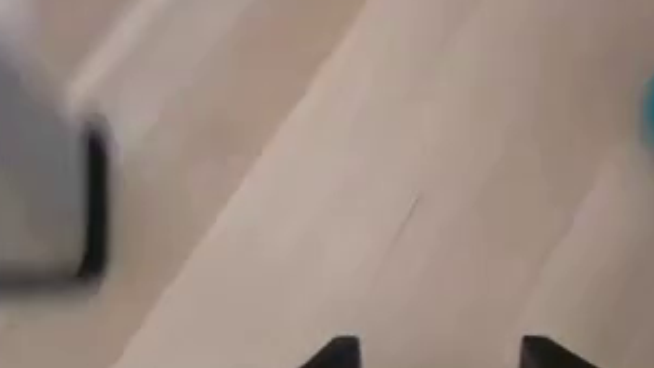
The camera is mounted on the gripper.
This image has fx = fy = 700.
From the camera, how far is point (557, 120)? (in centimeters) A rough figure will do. 34cm
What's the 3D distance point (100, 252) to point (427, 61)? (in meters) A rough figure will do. 0.18m
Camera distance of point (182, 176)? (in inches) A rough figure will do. 13in
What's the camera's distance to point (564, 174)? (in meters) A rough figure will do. 0.33m
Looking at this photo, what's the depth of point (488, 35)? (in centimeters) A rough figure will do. 35cm
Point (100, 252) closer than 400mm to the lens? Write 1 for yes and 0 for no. 1
